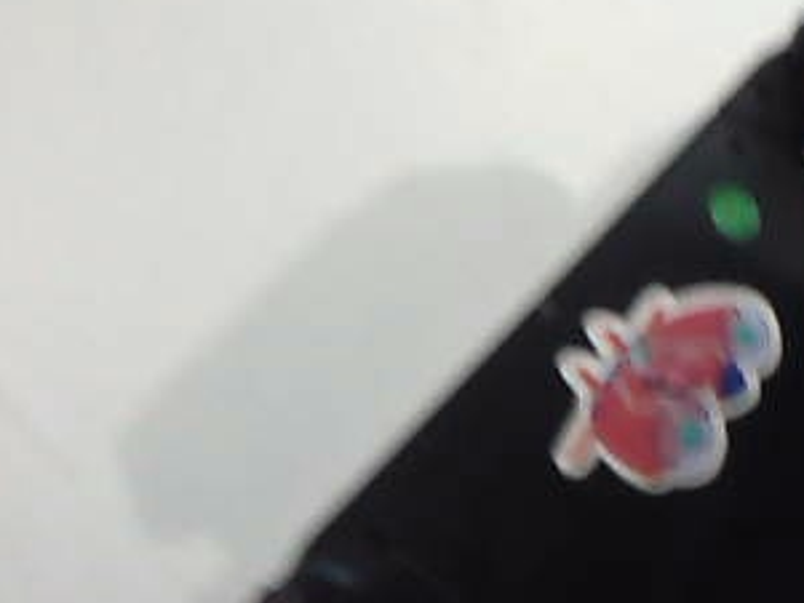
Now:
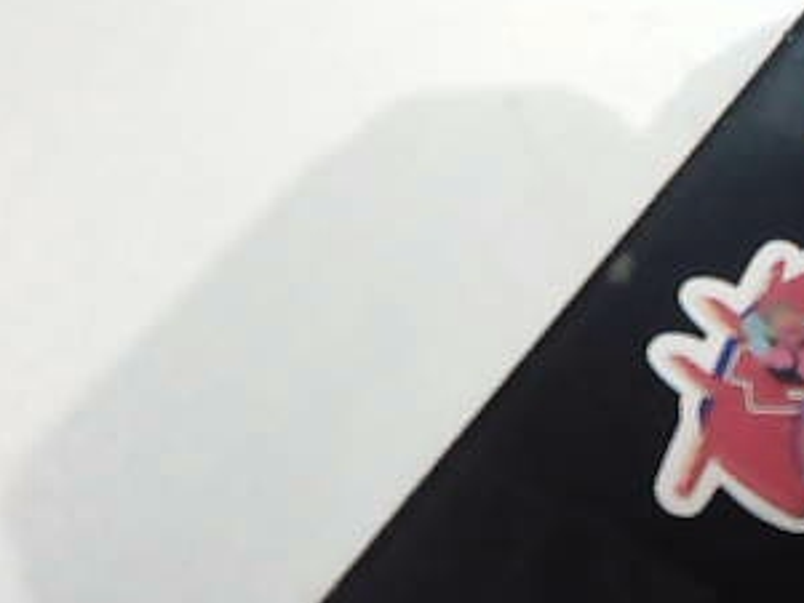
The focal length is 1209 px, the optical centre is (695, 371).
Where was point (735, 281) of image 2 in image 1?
[624, 314]
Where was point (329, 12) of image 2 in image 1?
[351, 102]
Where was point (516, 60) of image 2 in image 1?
[486, 138]
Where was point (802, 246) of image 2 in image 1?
[670, 289]
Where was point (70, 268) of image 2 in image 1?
[162, 284]
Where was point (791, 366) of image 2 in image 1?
[660, 380]
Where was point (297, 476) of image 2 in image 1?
[311, 434]
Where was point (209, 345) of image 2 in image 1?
[254, 341]
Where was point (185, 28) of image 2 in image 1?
[247, 113]
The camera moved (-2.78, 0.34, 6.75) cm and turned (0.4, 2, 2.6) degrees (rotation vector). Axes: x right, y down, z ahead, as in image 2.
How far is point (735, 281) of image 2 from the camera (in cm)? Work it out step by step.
Match in image 1: (624, 314)
Lens distortion: small
Without the rotation = (624, 314) rotated by (-0.4, -2, -2.6) degrees = (579, 327)
Disparity in x = 579 − 735 = -156 px
Pixels from centre = 579 − 695 = -116 px
Depth = (focal length × move right − pixels from centre × move ahead) ÷ disparity = (1209 × (-2.78) − (-116) × 6.75) ÷ (-156) = (-3361.02 − (-783)) ÷ (-156) = -2578.02 ÷ (-156) = 16.5 cm
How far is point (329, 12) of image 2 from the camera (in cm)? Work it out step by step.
Match in image 1: (351, 102)
Lens distortion: small
Without the rotation = (351, 102) rotated by (-0.4, -2, -2.6) degrees = (294, 125)
Disparity in y = 125 − 12 = 113 px
Pixels from centre = 125 − 371 = -246 px
Depth = (focal length × move down − pixels from centre × move ahead) ÷ disparity = (1209 × 0.34 − (-246) × 6.75) ÷ 113 = (411.06 − (-1660.5)) ÷ 113 = 2071.56 ÷ 113 = 18.3 cm
